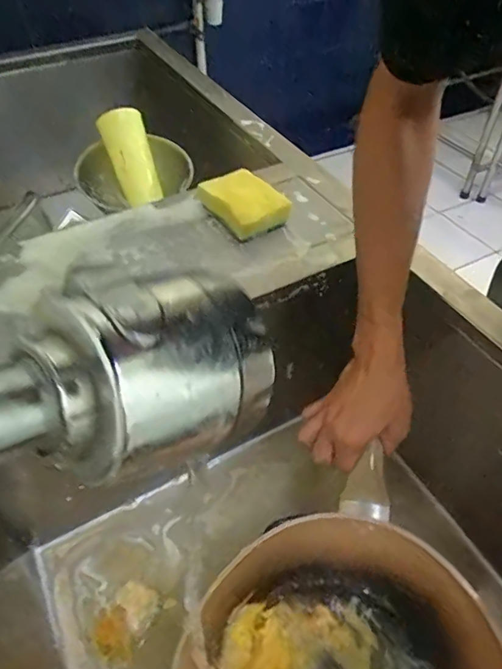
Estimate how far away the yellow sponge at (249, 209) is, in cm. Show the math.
Opposite edges: (195, 192), (291, 209)
Real size ≈ 12.0 cm
Size in pixels = √((291 − 195)² + (209 − 192)²) = 97 px
Focal length ≈ 480 px
Depth = focal length × real size ÷ size in pixels = 480 × 12.0 ÷ 97 = 59.4 cm
